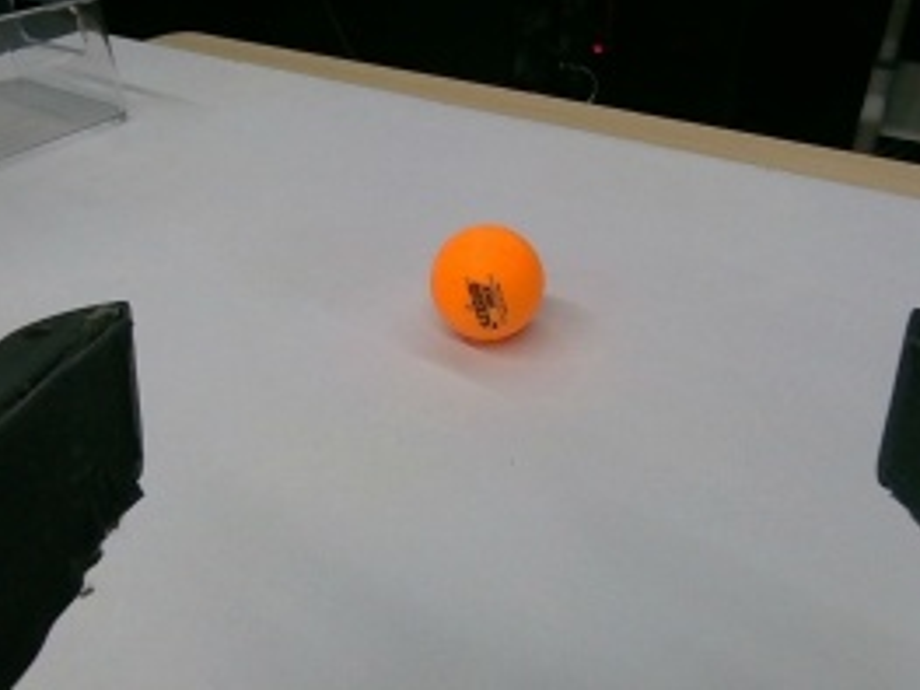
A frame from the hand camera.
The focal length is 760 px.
**Tell me how wide the orange ping-pong ball at <487, 278> is. (Unit: cm) A rough figure will do. Use a full sentence.**
To fit around the orange ping-pong ball at <487, 278>, the fingers should spread 4 cm.

